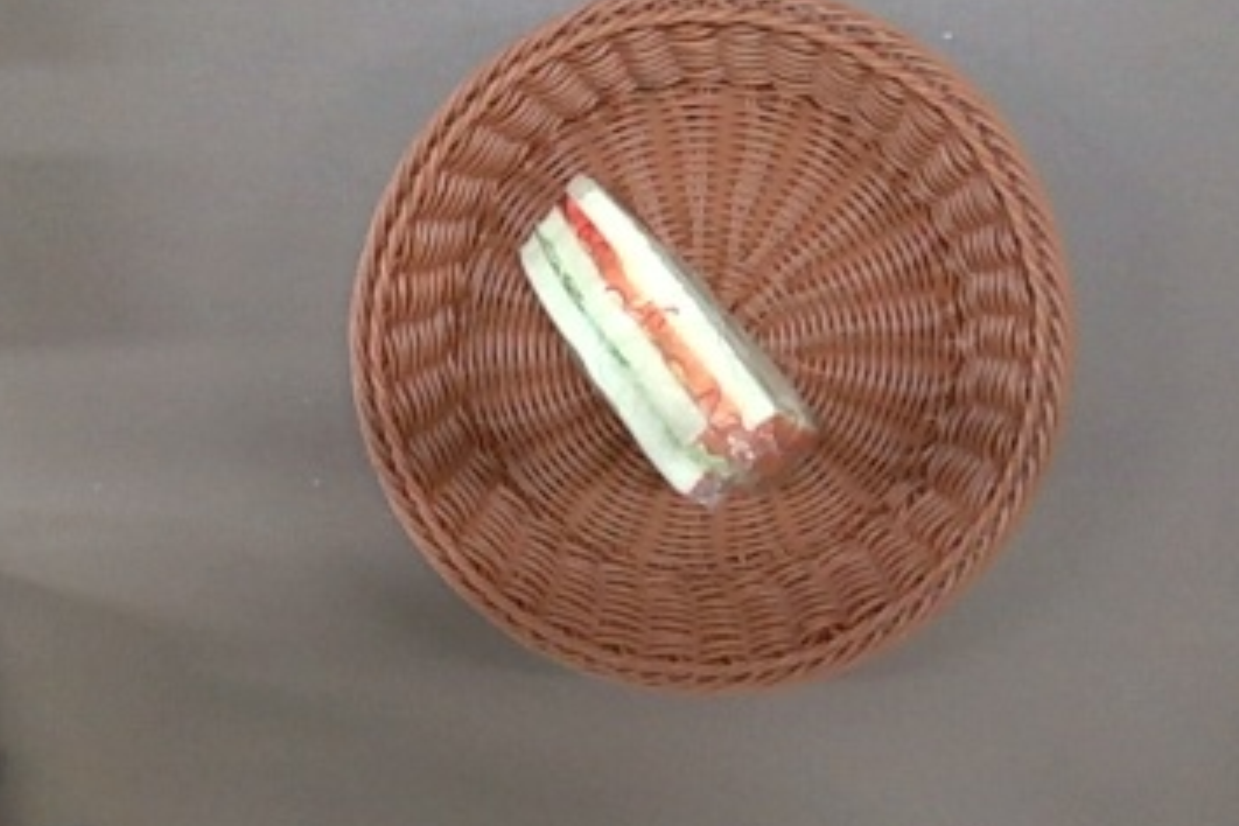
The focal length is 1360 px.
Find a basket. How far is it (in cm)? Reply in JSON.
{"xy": [712, 579], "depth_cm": 61.4}
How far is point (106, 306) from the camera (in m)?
0.616
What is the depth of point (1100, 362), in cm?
60.4
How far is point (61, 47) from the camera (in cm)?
59.3
